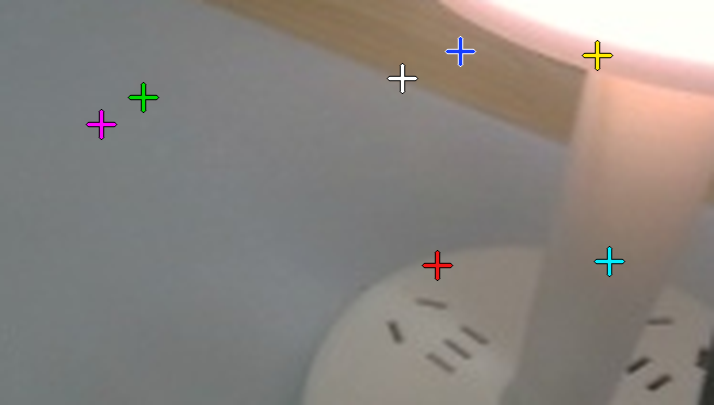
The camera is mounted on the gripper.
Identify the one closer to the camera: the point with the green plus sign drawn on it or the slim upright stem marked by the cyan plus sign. The slim upright stem marked by the cyan plus sign.
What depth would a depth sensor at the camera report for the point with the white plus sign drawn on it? 39 cm.
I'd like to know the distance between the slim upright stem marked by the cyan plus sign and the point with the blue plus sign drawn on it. 27 cm.
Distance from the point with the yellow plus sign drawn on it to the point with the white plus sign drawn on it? 30 cm.
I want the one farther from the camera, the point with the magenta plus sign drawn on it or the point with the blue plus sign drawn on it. The point with the blue plus sign drawn on it.
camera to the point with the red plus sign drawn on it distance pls 23 cm.
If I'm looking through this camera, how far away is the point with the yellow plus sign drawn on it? 9 cm.
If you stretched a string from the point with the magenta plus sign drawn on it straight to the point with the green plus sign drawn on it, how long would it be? 2 cm.
